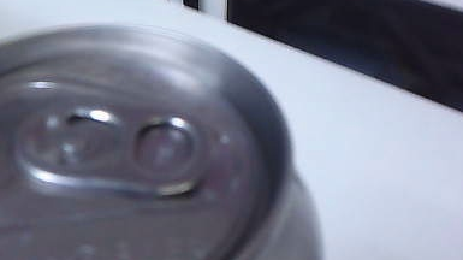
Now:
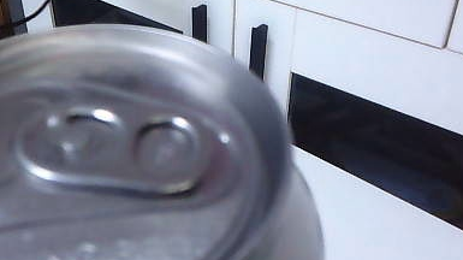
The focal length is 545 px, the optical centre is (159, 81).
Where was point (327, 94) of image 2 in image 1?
out of view
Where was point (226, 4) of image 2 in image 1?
out of view
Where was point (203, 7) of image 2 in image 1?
out of view
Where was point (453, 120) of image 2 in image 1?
out of view
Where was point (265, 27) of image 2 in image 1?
out of view
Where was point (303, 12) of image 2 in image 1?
out of view
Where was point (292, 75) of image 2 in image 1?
out of view
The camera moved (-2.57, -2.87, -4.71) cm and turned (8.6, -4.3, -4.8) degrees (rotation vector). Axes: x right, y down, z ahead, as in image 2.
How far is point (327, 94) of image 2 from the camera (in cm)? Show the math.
Same point in image 1: out of view, so can't triangulate
Depth ~ 52.7 cm
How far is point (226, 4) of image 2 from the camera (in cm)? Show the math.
Same point in image 1: out of view, so can't triangulate
Depth ~ 56.5 cm
